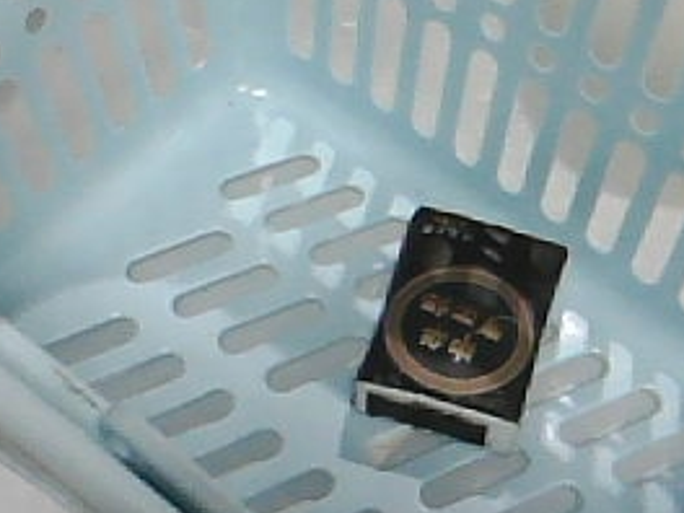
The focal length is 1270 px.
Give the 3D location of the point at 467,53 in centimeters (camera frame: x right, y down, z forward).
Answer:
(4.1, -6.5, 41.4)

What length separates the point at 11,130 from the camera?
41.9 cm

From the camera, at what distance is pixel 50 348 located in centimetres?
43.2

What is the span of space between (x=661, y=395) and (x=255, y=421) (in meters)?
0.14

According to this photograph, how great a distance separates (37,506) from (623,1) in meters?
0.24

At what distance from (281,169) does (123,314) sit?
8.2 cm

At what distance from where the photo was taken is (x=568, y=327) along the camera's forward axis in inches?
17.35

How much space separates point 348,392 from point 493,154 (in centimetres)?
9.6

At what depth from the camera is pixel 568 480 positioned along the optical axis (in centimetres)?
40.9

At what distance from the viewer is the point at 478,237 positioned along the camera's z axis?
1.410 feet

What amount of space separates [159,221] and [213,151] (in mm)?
36

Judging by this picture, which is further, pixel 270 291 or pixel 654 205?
pixel 270 291

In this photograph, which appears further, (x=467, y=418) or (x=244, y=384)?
(x=244, y=384)

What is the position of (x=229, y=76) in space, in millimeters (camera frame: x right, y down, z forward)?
(-42, -67, 484)

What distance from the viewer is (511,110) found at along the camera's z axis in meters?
0.42

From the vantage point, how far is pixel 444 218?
0.43m

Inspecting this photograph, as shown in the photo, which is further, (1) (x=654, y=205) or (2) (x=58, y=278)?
(2) (x=58, y=278)

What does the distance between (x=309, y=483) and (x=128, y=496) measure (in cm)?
19.6

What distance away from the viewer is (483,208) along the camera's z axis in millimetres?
457

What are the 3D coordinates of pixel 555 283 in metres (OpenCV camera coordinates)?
(0.071, 0.009, 0.419)

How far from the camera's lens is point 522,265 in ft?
1.39
